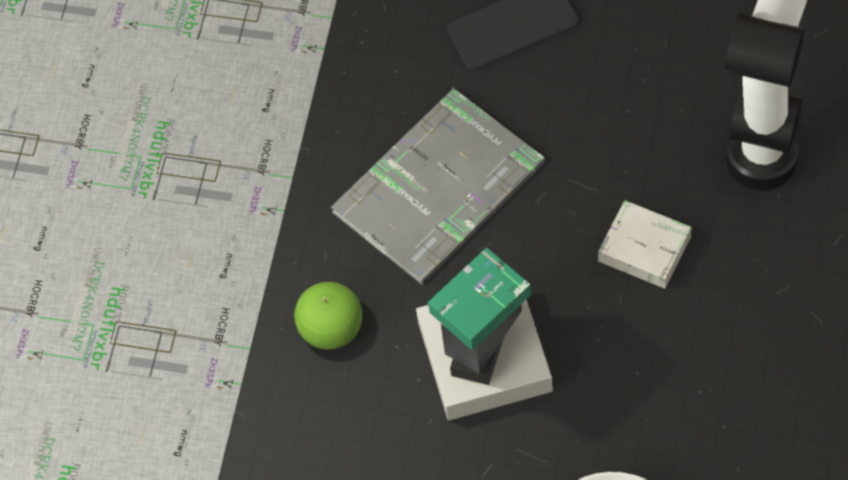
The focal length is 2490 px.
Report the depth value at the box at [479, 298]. 265 centimeters.
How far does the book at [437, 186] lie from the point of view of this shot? 290 centimeters.
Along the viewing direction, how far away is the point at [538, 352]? 276 centimeters.
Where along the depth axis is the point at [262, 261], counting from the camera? 366 centimeters.
